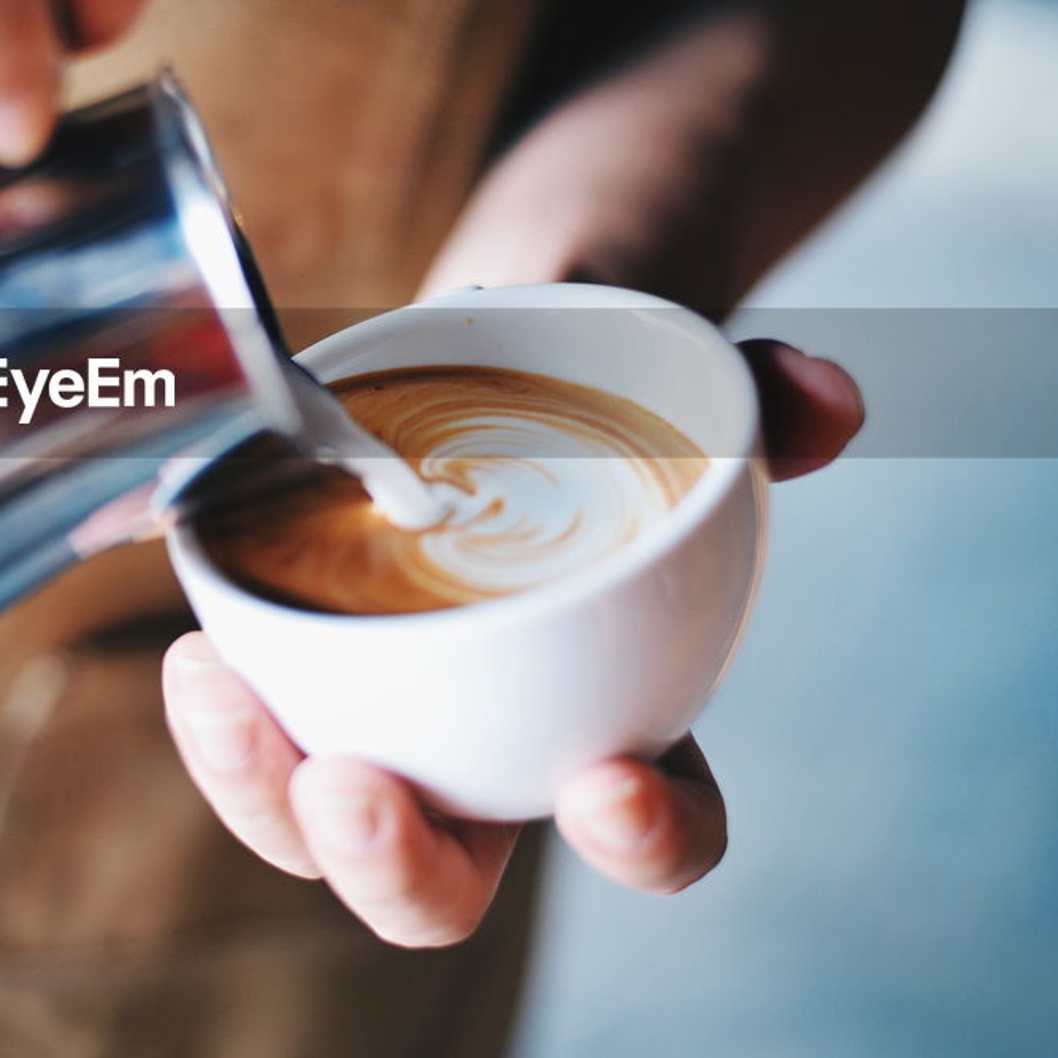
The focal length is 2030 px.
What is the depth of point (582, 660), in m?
0.298
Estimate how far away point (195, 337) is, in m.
0.297
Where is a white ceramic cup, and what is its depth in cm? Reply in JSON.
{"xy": [551, 635], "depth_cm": 29.4}
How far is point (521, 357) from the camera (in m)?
0.392
